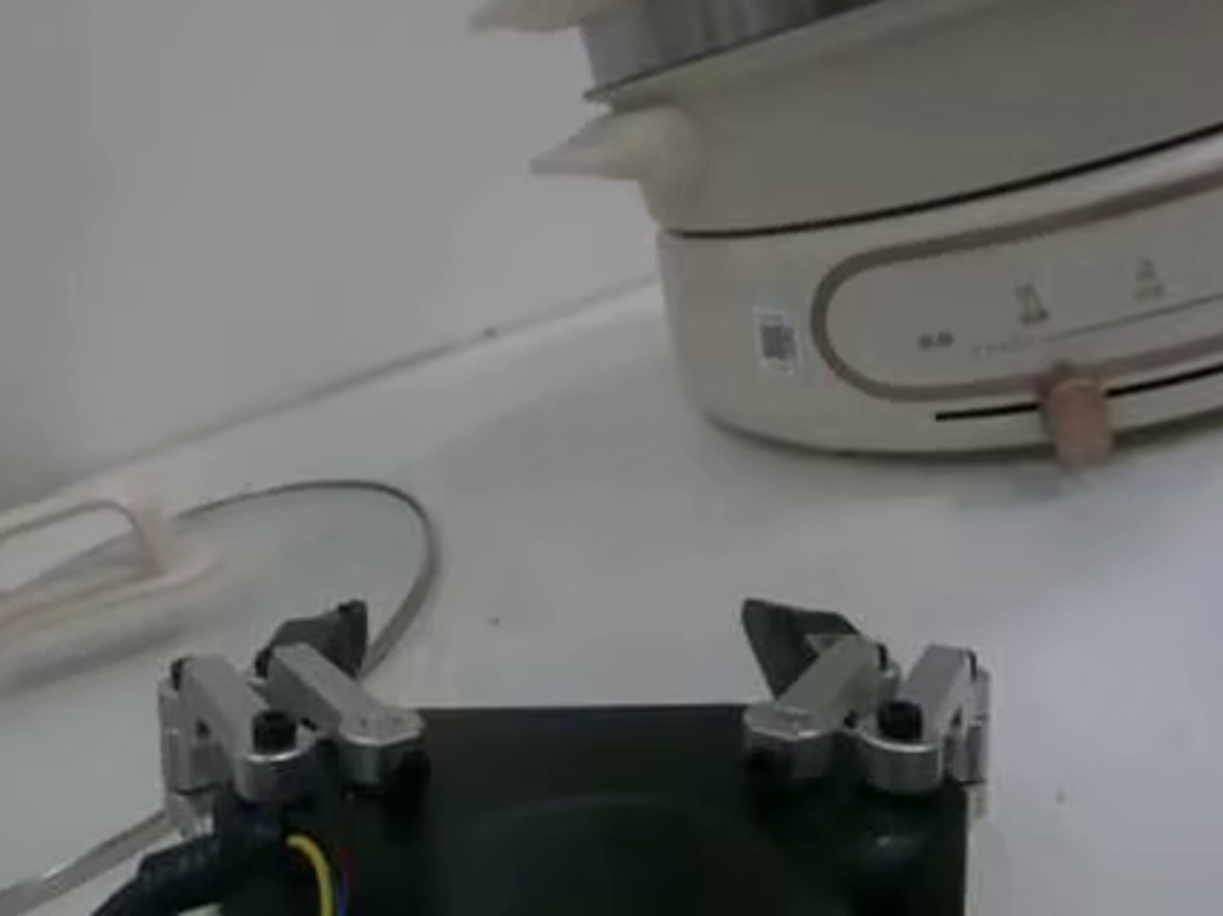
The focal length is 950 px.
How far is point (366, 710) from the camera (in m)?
0.164
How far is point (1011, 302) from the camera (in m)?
0.267
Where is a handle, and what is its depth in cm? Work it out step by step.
Position in the image: (170, 561)
Endpoints: (60, 494), (85, 600)
Apparent size = sqrt((85 - 60)^2 + (600 - 494)^2) = 109 px
Actual size: about 4.4 cm
Depth = focal length * actual size / apparent size = 950 * 4.4 / 109 = 38.3 cm
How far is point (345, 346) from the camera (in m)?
0.711
